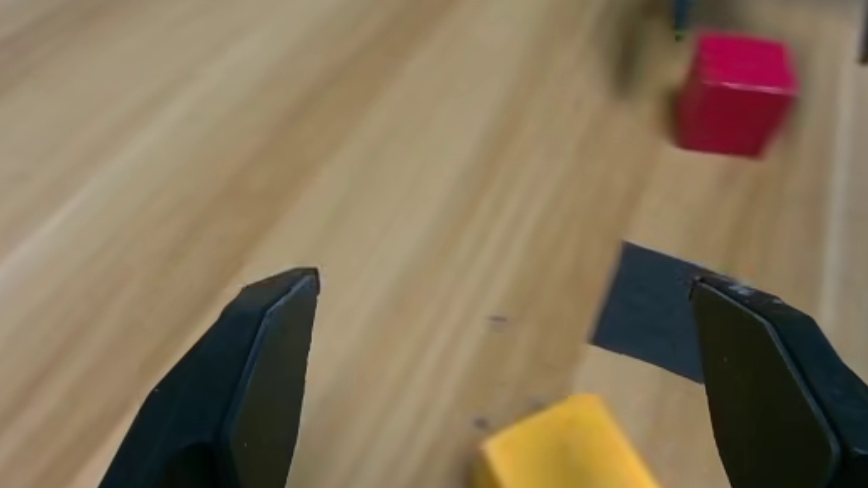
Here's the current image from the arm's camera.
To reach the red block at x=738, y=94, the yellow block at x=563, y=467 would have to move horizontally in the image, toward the right.
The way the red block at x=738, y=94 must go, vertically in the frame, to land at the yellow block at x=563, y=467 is down.
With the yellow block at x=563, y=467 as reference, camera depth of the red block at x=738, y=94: farther.
